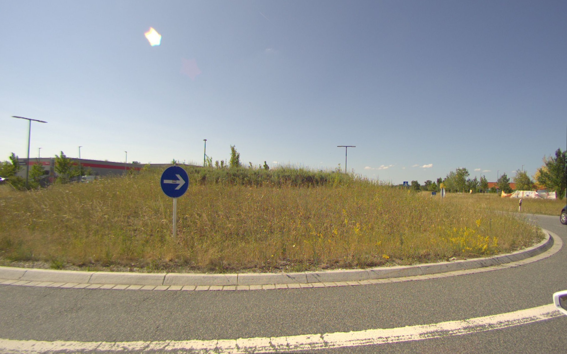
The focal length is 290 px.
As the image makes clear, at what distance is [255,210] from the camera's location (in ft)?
25.1

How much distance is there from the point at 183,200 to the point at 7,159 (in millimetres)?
71906

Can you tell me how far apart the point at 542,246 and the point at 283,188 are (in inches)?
287

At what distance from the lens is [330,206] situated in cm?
851

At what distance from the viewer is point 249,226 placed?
6.97 meters

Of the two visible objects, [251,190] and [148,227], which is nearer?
[148,227]

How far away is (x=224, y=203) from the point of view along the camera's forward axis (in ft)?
27.1

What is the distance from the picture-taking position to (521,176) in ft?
199

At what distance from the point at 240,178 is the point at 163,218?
4558 mm

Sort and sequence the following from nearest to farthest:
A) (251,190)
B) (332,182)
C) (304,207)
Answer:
(304,207)
(251,190)
(332,182)

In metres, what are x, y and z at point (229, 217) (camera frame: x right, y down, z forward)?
(-1.23, 0.81, 6.32)

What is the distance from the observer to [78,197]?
9.14 m

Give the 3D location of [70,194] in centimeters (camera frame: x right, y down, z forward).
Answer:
(-712, 48, 962)

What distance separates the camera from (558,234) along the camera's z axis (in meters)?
8.93

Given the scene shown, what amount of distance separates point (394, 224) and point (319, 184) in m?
3.88

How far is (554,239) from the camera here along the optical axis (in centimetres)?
807

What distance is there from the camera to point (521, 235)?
754 centimetres

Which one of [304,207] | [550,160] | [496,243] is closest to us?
[496,243]

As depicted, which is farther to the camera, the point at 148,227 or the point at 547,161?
the point at 547,161

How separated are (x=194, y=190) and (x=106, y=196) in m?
2.44

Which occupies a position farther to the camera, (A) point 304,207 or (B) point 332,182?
(B) point 332,182

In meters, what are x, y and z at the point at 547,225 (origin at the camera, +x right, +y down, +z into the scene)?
(10.06, 1.71, 11.18)

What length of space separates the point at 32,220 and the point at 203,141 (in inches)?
1232
